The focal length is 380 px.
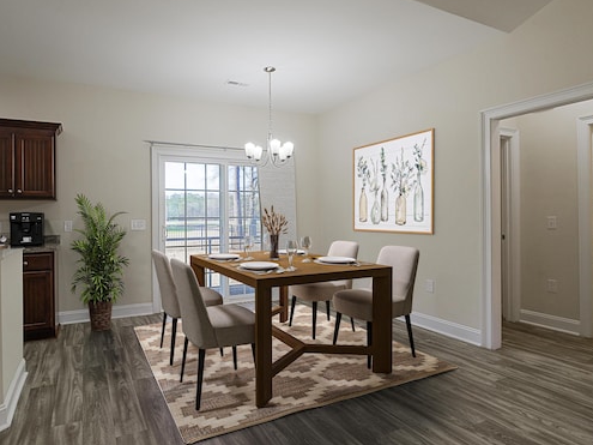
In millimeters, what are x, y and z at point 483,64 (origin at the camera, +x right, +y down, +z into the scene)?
(1683, -1440, 3567)

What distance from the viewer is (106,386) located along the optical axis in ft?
8.50

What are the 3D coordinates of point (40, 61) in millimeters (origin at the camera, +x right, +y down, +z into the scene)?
(-2503, -1567, 3477)

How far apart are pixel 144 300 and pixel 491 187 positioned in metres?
3.93

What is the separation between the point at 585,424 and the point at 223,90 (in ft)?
14.2

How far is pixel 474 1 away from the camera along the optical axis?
2973 mm

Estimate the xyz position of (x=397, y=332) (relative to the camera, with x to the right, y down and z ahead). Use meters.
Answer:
(1.00, 1.11, 3.95)

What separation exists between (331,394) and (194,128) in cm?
358

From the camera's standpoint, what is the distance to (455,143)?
12.5 ft

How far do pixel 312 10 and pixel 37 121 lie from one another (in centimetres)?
301

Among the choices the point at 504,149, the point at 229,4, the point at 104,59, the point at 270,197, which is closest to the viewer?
the point at 229,4

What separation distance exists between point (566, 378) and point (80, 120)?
5094mm

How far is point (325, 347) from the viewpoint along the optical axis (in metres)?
2.72

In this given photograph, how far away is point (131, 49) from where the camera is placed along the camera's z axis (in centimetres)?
336

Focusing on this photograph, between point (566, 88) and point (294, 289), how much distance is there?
2.76 m

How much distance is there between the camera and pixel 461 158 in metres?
3.76

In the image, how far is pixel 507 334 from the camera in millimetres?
4052

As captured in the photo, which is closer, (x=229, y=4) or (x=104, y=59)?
(x=229, y=4)

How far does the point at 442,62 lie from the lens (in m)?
3.91

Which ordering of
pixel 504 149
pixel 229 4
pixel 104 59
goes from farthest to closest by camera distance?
pixel 504 149
pixel 104 59
pixel 229 4

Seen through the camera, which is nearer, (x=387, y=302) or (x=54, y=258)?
(x=387, y=302)

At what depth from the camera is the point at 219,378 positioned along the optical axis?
109 inches
